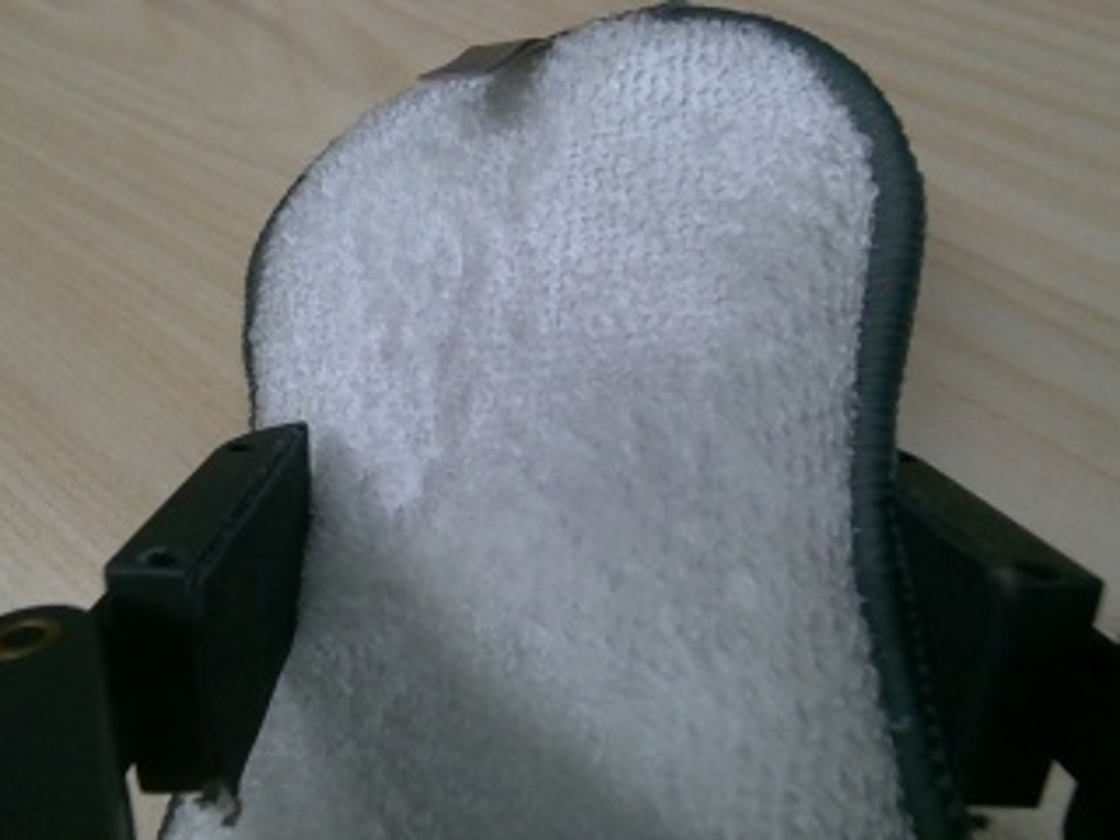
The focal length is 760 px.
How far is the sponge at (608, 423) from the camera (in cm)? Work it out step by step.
Actual size ≈ 7.5 cm
Edge pixels: (257, 423), (894, 423)
Size in the image = 894 − 257 = 637 px
Distance from the camera = focal length × actual size / size in the image = 760 × 7.5 / 637 = 8.9 cm
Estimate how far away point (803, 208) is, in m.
0.086
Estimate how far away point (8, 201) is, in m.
0.151
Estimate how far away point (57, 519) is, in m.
0.125
